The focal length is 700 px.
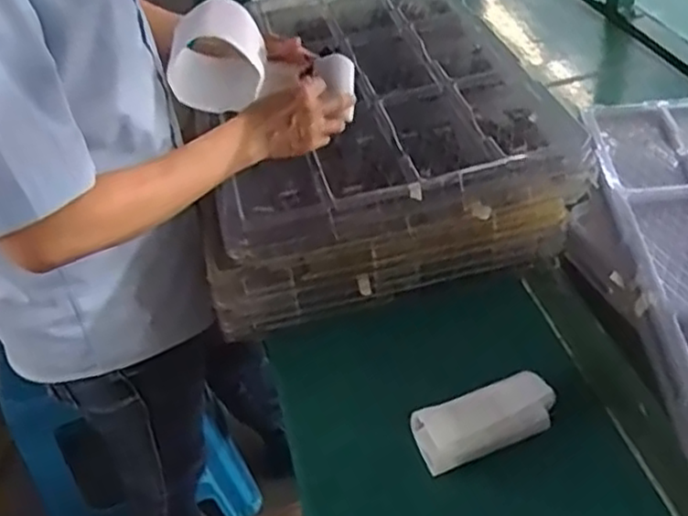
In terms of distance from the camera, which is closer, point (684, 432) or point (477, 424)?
point (684, 432)

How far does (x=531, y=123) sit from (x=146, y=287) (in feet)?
1.59

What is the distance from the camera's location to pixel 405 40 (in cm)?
98.5

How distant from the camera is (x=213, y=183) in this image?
0.71 meters

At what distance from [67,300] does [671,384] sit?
0.59 meters

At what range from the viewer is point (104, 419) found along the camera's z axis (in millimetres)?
880

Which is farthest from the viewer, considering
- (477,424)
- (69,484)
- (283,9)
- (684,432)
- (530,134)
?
(69,484)

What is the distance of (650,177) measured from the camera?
2.685ft

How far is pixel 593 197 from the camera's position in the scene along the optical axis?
0.84 metres

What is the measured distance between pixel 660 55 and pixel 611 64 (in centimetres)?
10.9

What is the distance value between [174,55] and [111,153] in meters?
0.13

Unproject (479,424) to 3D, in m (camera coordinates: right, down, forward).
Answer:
(0.125, 0.153, 0.646)

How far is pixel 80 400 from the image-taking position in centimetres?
84.1

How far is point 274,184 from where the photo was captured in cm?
76.5

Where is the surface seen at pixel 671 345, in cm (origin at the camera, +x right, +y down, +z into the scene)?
(29.8, 7.9, 63.1)

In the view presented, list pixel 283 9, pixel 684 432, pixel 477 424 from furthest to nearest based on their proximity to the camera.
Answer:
1. pixel 283 9
2. pixel 477 424
3. pixel 684 432

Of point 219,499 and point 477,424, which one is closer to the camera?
point 477,424

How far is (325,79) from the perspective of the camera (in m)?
0.79

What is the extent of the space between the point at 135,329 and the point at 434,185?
366 millimetres

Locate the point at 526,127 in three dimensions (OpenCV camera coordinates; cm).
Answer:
(21.7, -15.5, 82.5)

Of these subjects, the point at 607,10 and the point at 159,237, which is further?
the point at 607,10

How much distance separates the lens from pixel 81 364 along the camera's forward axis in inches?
30.93

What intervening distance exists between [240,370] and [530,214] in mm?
573
